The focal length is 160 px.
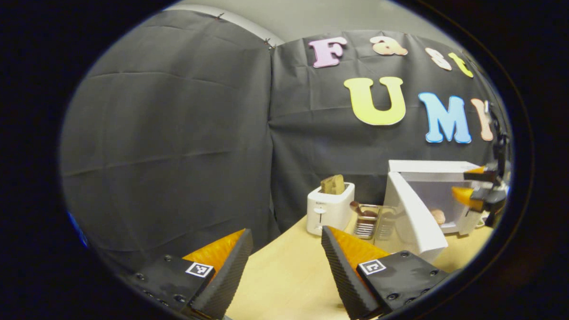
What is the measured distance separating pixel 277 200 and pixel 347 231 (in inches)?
24.13

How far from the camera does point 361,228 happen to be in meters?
0.425

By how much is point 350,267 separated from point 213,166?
69.0cm

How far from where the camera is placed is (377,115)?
664 millimetres

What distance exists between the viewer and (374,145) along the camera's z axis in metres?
0.688

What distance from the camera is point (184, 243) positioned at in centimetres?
48.3

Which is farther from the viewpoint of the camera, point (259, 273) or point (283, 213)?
point (283, 213)

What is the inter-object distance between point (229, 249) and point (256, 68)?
1120 mm

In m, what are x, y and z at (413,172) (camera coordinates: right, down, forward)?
(0.352, 0.037, 0.303)

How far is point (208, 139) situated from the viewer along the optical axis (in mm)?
630

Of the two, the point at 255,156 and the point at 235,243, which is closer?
the point at 235,243

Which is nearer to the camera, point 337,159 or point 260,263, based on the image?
point 260,263

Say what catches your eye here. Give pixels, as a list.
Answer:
- door [416, 221]

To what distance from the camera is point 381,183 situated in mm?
669

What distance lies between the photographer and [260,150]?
2.884 feet

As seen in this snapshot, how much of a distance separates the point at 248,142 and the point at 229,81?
1.388ft

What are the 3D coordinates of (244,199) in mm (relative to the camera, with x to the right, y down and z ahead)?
(-214, 238, 772)

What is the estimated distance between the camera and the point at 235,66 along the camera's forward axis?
2.410 feet
